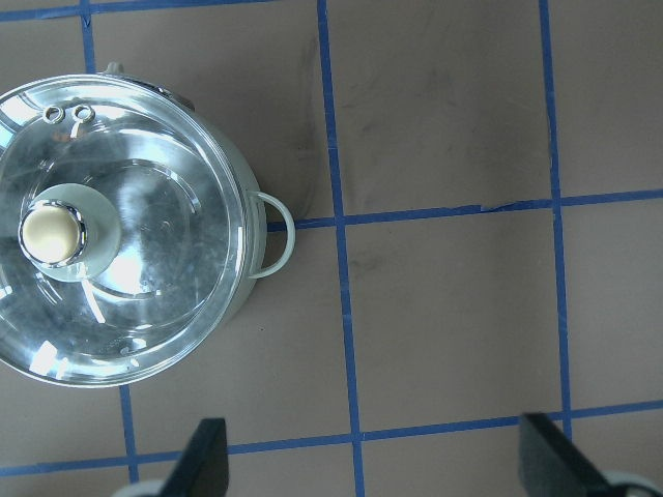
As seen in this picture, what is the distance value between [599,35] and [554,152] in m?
0.134

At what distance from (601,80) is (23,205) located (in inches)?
22.96

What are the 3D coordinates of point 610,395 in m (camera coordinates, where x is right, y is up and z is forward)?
(0.308, -0.169, 0.538)

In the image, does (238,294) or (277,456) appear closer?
(238,294)

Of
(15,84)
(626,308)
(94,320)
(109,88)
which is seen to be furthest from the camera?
(626,308)

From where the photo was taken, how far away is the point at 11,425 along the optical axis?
1.661 feet

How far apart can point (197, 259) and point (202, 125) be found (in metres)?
0.118

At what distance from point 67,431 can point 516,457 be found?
492mm

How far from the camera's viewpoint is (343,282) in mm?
515

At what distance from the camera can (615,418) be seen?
540mm

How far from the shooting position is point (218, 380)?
51.5cm

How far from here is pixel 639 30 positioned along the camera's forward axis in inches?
20.23

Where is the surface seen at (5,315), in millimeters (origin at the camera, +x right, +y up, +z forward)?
(-270, -57, 387)

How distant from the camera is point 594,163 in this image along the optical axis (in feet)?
1.709

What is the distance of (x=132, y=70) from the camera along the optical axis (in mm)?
490

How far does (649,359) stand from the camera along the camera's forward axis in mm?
538

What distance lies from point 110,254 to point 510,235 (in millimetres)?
394

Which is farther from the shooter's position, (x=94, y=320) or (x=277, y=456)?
(x=277, y=456)

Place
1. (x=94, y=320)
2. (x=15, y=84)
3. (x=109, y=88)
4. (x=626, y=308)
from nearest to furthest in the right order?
(x=109, y=88) → (x=94, y=320) → (x=15, y=84) → (x=626, y=308)

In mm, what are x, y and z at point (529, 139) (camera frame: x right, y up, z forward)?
(207, 114, 516)

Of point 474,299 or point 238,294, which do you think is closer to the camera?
point 238,294

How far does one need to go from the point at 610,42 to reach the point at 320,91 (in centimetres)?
31.8

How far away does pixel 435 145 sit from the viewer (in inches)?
20.12
